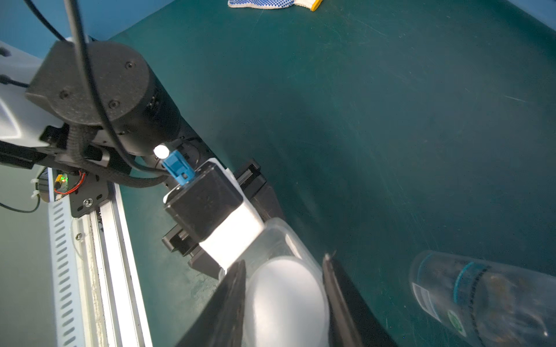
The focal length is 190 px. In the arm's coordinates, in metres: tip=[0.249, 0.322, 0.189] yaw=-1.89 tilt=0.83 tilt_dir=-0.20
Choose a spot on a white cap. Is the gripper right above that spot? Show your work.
White cap: at (286, 300)
Where the gripper would land: (279, 273)
Gap right in the image ≈ 0.004 m
Gap up in the image ≈ -0.006 m
Image right, in the arm's axes = (cos(yaw), sin(yaw)) = (cos(-1.89), sin(-1.89)) = (-0.314, -0.949)
Image up, in the arm's axes = (-sin(yaw), cos(yaw)) = (0.949, -0.314)
Move = gap right · image right + gap up · image up = 0.004 · (-0.314, -0.949) + (-0.006) · (0.949, -0.314) = (-0.007, -0.002) m
Target = tip + move = (0.249, 0.322) + (-0.007, -0.002) = (0.242, 0.320) m
Length of the move = √((-0.007)² + (-0.002)²) = 0.007 m
Lined up (within 0.02 m)? 0.007 < 0.02, so yes
